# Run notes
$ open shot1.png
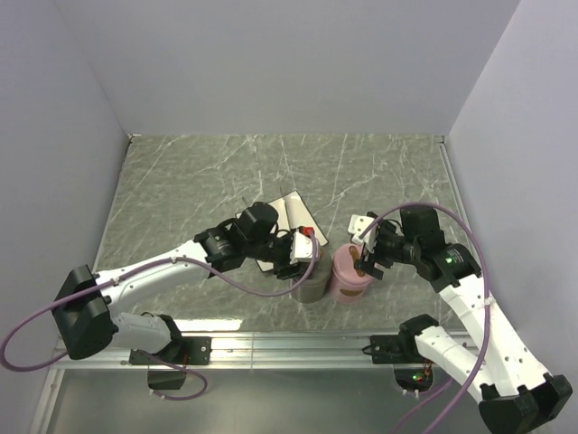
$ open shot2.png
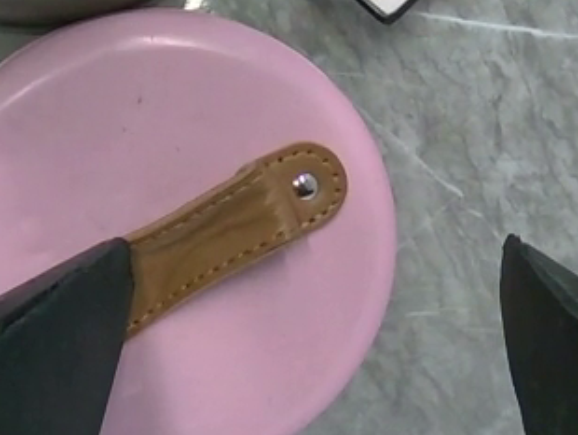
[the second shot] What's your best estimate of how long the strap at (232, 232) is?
5.1 centimetres

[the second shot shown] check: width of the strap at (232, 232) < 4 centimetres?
yes

